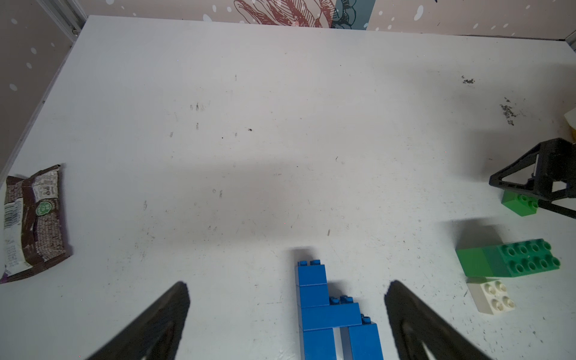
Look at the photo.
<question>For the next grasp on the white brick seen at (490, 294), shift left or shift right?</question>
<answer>right</answer>
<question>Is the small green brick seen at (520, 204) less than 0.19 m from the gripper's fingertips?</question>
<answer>no</answer>
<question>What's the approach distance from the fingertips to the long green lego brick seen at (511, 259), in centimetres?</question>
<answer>10.0</answer>
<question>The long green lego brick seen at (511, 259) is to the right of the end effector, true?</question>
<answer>yes</answer>
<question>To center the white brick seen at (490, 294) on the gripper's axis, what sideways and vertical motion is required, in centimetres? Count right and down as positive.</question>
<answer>(24.7, 14.3)</answer>
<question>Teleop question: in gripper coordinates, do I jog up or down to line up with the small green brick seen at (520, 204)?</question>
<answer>down</answer>
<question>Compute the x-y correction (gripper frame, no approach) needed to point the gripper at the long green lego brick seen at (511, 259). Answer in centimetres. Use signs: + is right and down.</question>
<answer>(25.2, 9.2)</answer>
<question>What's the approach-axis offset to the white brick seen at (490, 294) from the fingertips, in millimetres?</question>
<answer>95</answer>
